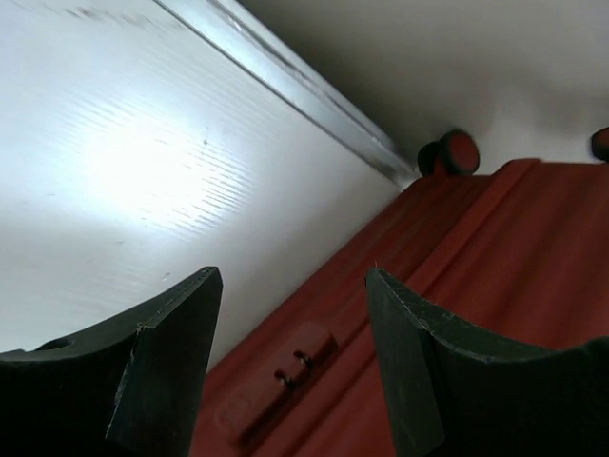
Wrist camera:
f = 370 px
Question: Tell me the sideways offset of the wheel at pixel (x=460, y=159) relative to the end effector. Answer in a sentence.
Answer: It's 17.0 centimetres to the right.

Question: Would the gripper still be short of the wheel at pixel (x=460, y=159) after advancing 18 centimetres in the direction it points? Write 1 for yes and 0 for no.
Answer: 1

